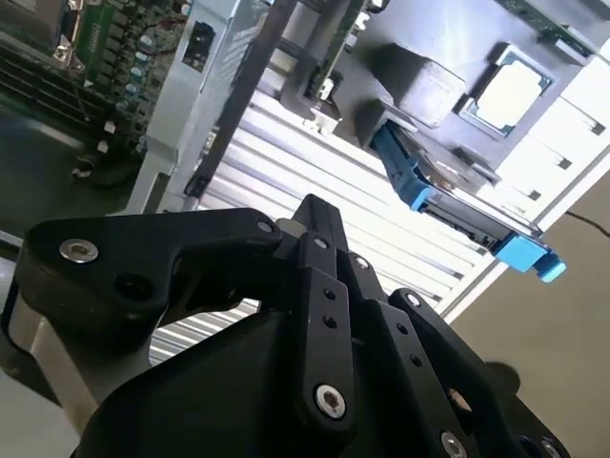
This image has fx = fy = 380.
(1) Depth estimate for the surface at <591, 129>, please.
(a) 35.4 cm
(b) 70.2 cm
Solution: (a) 35.4 cm
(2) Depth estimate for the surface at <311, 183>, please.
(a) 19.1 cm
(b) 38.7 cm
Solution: (b) 38.7 cm
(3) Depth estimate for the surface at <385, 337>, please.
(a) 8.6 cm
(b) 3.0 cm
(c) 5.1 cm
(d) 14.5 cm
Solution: (a) 8.6 cm
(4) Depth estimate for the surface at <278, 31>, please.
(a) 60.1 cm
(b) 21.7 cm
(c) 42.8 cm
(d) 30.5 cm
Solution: (d) 30.5 cm
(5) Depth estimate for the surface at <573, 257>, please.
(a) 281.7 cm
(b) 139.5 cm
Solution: (b) 139.5 cm
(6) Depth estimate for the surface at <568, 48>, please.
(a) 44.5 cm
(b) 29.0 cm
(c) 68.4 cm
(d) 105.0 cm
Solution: (b) 29.0 cm
